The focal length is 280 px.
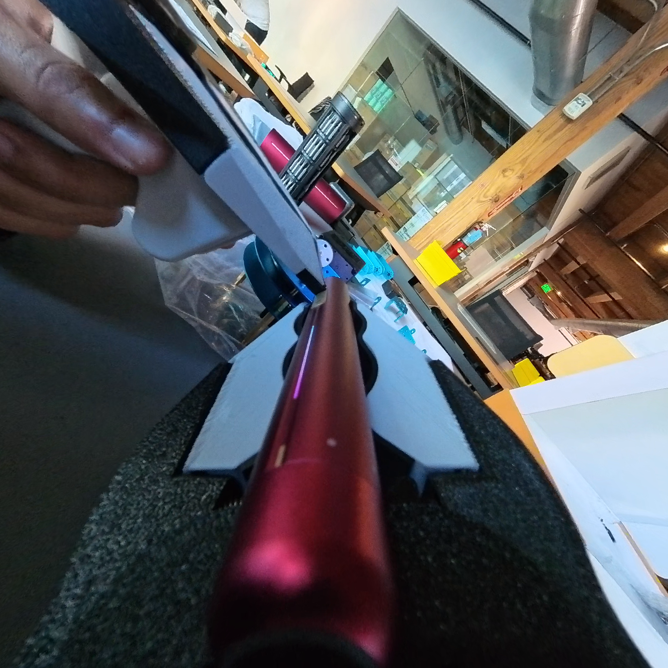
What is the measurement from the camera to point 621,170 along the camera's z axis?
406.2cm

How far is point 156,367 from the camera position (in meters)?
0.164

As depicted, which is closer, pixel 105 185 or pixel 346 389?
pixel 346 389

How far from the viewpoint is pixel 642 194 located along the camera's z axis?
14.224 ft

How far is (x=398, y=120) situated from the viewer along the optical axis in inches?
166.24

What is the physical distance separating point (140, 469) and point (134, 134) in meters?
0.102

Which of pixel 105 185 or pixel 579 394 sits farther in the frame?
pixel 579 394

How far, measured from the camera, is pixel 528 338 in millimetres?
1857

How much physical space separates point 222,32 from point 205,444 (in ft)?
9.634

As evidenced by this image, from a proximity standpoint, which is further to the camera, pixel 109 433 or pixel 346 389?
pixel 109 433

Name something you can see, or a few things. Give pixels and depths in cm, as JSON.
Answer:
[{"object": "screwdriver", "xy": [318, 470], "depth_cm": 5.0}]

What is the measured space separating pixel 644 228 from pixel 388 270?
22.061 ft

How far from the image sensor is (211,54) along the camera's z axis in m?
0.845

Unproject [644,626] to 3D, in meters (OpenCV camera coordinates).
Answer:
(0.285, 0.269, 0.258)

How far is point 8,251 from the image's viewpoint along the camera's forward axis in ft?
0.477

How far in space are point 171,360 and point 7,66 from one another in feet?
0.429

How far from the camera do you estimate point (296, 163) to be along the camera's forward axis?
0.442 meters

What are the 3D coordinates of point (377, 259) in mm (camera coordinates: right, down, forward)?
(102, -177, 661)
